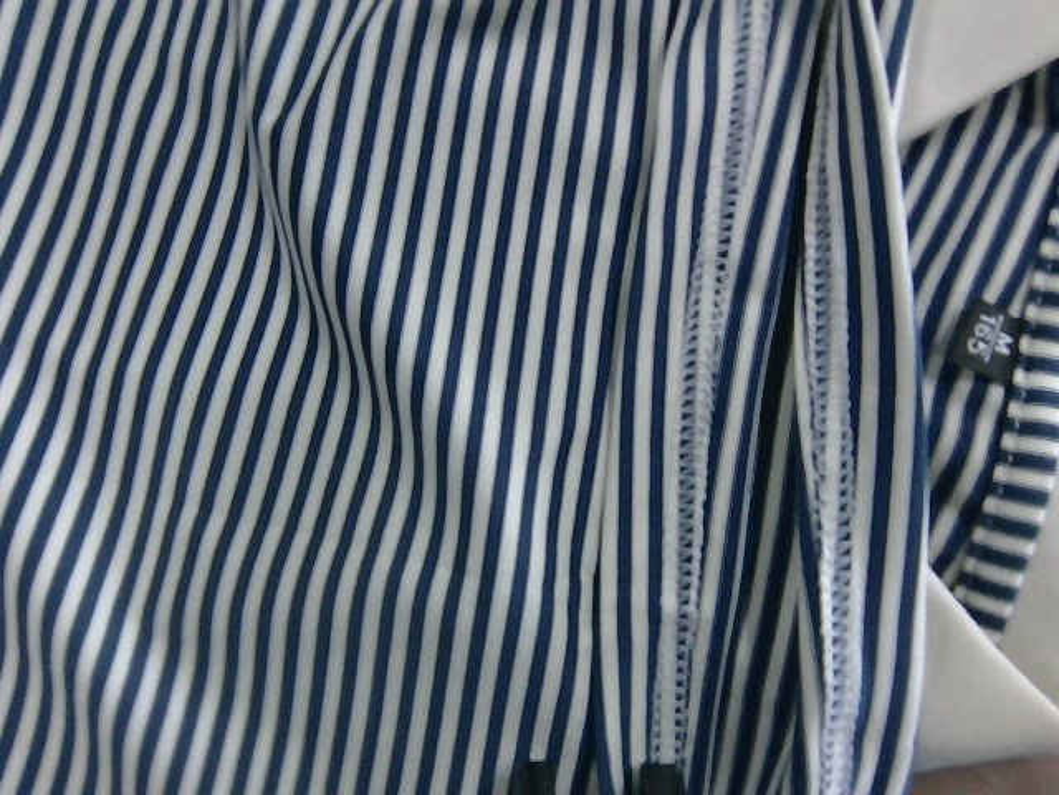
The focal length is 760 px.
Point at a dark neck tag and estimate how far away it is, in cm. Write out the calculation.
Pixel: (983, 348)
Edges: (975, 372), (1002, 312)
Size in pixels = √((1002 - 975)² + (372 - 312)²) = 66 px
Actual size ≈ 1.4 cm
Distance from the camera = focal length · actual size / size in pixels = 760 · 1.4 / 66 = 16.1 cm
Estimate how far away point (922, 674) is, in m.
0.15
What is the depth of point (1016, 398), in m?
0.16
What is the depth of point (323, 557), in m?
0.16
